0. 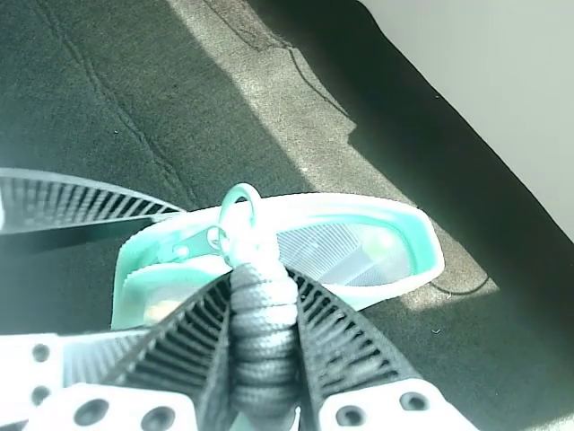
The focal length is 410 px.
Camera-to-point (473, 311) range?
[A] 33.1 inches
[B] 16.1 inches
B
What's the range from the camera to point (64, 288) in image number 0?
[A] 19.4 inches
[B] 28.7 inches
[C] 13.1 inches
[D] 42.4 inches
C
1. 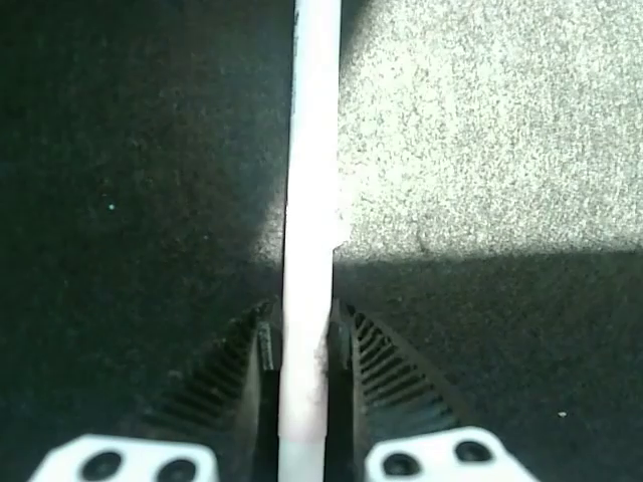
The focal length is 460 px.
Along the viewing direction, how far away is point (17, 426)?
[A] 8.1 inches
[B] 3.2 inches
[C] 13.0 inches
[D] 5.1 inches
D
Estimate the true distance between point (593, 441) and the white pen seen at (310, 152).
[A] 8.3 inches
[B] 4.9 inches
B
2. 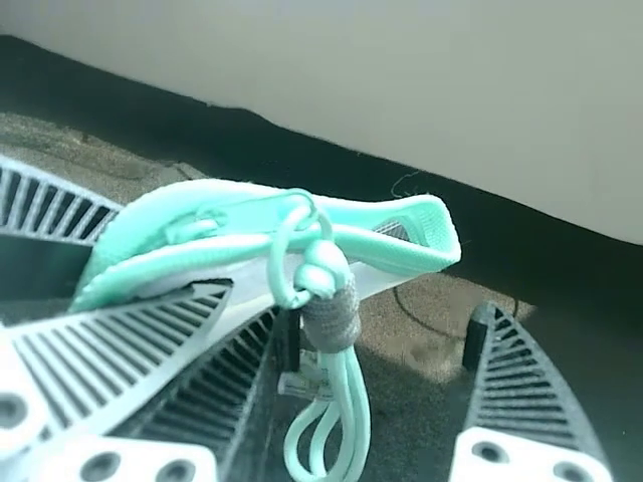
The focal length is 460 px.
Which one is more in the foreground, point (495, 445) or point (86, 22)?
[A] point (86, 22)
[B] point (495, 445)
B
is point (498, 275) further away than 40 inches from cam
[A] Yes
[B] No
B
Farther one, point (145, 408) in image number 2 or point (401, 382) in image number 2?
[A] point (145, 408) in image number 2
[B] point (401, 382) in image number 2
B
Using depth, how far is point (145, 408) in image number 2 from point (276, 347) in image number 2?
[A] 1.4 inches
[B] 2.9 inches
A
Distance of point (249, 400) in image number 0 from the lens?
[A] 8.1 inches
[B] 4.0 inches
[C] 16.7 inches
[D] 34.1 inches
B
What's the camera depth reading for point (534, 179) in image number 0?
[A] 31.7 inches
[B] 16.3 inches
B
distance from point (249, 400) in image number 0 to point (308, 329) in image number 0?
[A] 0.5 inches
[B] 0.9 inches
B
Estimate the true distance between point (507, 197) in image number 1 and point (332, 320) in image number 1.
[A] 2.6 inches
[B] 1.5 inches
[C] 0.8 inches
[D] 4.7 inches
A
